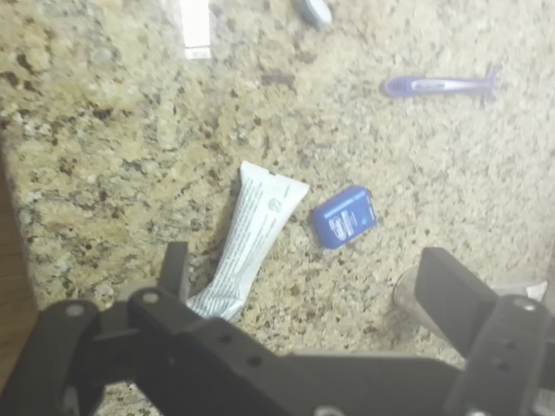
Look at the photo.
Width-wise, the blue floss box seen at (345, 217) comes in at 5.6 cm.
